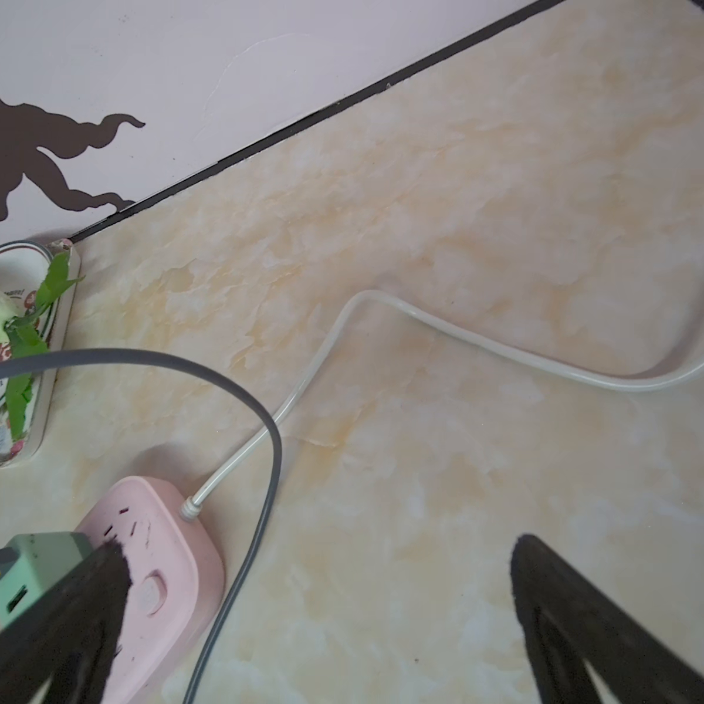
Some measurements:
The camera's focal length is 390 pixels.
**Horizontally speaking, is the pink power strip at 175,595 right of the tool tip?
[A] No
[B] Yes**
A

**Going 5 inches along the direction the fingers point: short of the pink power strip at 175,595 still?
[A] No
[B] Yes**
A

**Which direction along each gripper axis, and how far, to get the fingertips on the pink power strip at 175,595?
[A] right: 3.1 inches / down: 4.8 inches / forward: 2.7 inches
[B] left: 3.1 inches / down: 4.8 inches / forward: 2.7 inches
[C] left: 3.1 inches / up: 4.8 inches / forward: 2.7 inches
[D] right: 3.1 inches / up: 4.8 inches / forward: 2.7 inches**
B

